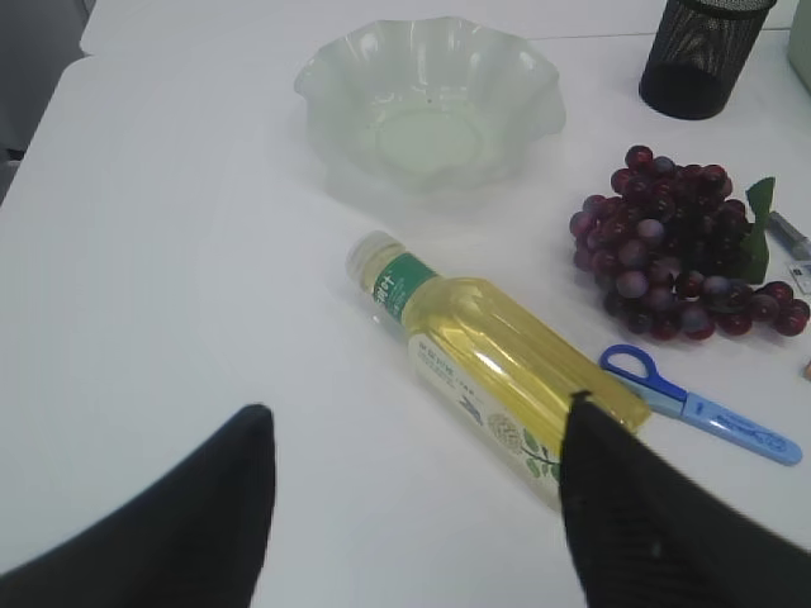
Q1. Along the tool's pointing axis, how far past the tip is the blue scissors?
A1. Approximately 0.235 m

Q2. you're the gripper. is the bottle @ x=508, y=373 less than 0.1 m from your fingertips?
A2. Nope

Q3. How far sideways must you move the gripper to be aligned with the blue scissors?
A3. Right: 0.156 m

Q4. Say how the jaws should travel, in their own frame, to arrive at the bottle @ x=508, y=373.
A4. Right: 0.052 m, then down: 0.095 m, then forward: 0.200 m

